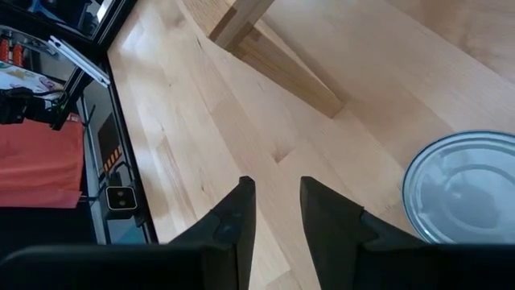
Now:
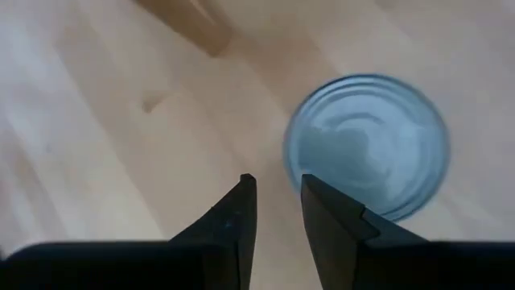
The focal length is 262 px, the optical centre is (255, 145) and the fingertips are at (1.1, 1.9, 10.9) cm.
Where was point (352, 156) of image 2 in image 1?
[474, 204]
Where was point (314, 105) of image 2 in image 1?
[428, 158]
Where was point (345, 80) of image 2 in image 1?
[458, 135]
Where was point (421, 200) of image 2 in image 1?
out of view
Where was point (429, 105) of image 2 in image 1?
out of view
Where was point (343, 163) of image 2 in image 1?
[463, 210]
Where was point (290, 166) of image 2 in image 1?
[409, 210]
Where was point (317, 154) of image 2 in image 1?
[435, 200]
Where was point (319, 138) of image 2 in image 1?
[436, 186]
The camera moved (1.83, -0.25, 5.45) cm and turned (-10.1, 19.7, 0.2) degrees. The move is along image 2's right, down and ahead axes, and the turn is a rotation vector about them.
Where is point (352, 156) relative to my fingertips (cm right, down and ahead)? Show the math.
In image 1: (474, 204)
Lens distortion: small
Corrected for the turn = (474, 204) rotated by (10.1, -19.7, -0.2) degrees = (349, 150)
Shift in y = 150 - 156 = -6 px, too small to triangulate
Depth by eye ≈ 15.1 cm
Right of the camera = (x - centre x) * depth / focal length = (352 - 255) * 15.1 / 262 = 5.6 cm
Down from the camera = (y - centre y) * depth / focal length = (156 - 145) * 15.1 / 262 = 0.6 cm
From the fingertips = (right, down, depth) - fingertips = (5.6, 0.6, 15.1) - (1.1, 1.9, 10.9) = (4.5, -1.3, 4.2) cm
Would closing now pinch that exact spot? no
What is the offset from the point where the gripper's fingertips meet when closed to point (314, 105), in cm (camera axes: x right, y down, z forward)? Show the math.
In image 1: (428, 158)
Lens distortion: small
Corrected for the turn = (428, 158) rotated by (10.1, -19.7, -0.2) degrees = (320, 112)
Shift in y = 112 - 105 = 7 px, too small to triangulate
Depth by eye ≈ 15.7 cm
Right of the camera = (x - centre x) * depth / focal length = (314 - 255) * 15.7 / 262 = 3.5 cm
Down from the camera = (y - centre y) * depth / focal length = (105 - 145) * 15.7 / 262 = -2.4 cm
From the fingertips = (right, down, depth) - fingertips = (3.5, -2.4, 15.7) - (1.1, 1.9, 10.9) = (2.4, -4.3, 4.8) cm
Would closing now pinch that exact spot? no
